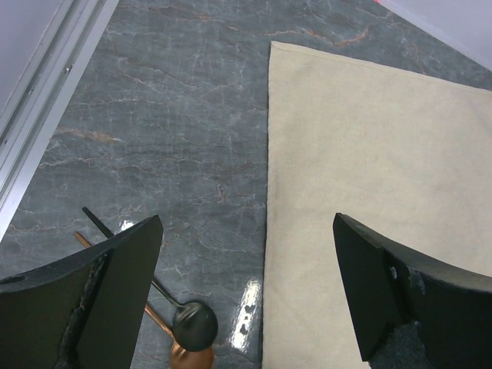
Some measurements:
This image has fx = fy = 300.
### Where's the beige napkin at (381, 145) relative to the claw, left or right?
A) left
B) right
B

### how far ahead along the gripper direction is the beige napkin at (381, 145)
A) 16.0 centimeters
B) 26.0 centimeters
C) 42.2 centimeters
B

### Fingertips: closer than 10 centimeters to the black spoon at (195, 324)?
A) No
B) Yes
A

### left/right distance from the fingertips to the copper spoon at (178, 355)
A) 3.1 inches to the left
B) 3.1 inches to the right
A

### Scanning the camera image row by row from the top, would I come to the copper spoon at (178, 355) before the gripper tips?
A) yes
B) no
B

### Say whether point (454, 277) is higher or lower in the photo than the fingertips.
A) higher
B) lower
B

